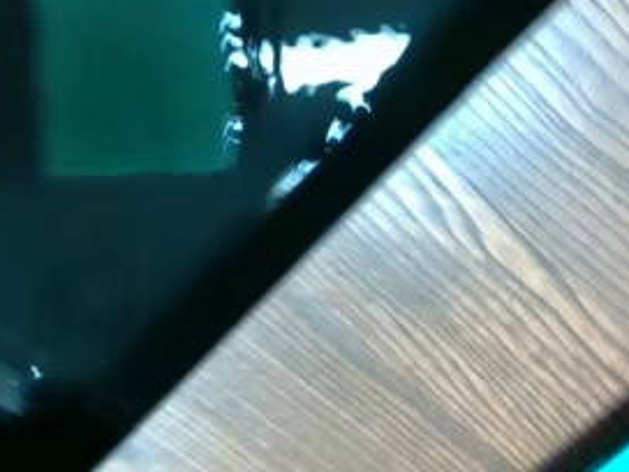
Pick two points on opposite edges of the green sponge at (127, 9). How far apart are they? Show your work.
Actual size ~ 5.5 cm
Edges: (30, 11), (231, 8)
Size in pixels = sqrt((231 - 30)**2 + (11 - 8)**2) = 201 px
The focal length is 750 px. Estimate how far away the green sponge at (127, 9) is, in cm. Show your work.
Distance from the camera = focal length * actual size / size in pixels = 750 * 5.5 / 201 = 20.5 cm
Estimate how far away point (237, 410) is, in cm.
29.6
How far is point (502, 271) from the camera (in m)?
0.289
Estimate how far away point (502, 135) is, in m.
0.270
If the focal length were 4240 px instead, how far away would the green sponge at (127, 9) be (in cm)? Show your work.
Distance from the camera = focal length * actual size / size in pixels = 4240 * 5.5 / 201 = 116.0 cm
